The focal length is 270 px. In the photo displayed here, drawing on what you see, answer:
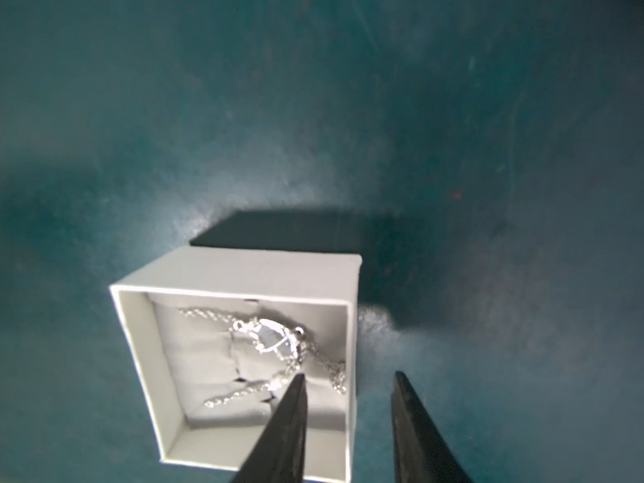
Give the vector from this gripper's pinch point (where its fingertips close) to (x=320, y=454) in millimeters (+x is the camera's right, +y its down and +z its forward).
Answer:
(-9, 34, 20)

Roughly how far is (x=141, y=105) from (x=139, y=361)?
8.6 cm

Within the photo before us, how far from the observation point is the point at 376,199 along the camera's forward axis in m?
0.096

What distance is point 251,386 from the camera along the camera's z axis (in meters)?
0.119

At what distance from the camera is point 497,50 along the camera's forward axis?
2.97 inches

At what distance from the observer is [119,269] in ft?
0.412

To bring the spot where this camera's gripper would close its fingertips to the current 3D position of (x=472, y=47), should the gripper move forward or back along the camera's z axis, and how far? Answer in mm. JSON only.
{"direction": "back", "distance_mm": 19}

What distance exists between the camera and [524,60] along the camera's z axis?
75mm

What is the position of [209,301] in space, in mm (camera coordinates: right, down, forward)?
(-42, 21, 107)

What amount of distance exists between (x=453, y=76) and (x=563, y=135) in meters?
0.039

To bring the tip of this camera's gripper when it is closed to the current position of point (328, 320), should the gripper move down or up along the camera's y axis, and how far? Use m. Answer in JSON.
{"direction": "up", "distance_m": 0.021}

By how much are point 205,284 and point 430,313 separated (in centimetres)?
8.4

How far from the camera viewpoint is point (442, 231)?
0.312 feet

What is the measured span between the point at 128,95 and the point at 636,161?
171mm

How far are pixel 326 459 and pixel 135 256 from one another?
11.3cm

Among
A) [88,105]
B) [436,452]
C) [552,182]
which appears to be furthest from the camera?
[88,105]

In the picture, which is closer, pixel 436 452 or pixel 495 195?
pixel 436 452

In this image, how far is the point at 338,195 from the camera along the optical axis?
0.098 m

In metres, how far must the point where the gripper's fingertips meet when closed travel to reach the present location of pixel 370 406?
0.042

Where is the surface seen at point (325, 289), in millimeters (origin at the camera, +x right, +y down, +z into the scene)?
(2, 14, 86)

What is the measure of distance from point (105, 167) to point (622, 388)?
0.222 metres

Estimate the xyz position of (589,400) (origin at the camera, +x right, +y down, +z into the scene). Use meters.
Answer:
(0.113, 0.063, 0.106)

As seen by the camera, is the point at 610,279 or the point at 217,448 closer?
the point at 610,279

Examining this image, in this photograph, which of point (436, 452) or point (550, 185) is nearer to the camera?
point (436, 452)

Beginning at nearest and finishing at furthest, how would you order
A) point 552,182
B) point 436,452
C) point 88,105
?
point 436,452 < point 552,182 < point 88,105

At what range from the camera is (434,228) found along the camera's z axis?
95 mm

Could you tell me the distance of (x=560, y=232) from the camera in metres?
0.088
